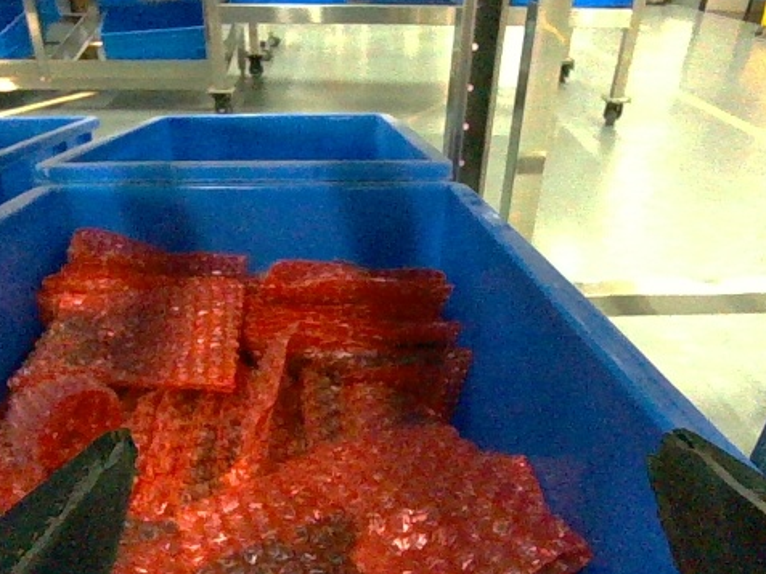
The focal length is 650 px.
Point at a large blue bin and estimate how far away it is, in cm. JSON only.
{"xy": [179, 148], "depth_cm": 94.7}
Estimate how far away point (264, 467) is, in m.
0.302
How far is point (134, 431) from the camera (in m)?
0.326
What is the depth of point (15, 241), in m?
0.436
